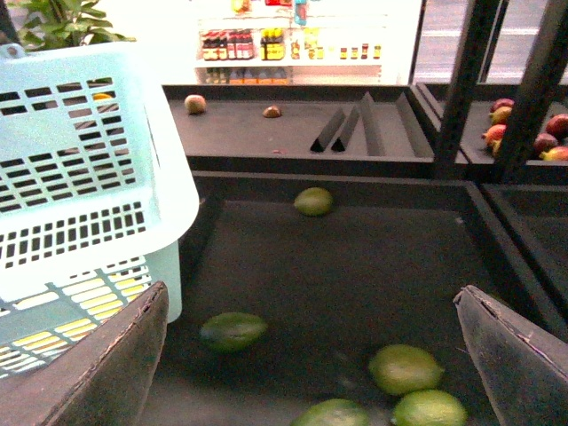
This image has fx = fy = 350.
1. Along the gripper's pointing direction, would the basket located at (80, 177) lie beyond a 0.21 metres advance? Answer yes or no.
yes
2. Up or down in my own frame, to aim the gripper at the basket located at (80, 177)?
down
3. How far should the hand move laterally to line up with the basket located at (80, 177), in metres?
0.257 left
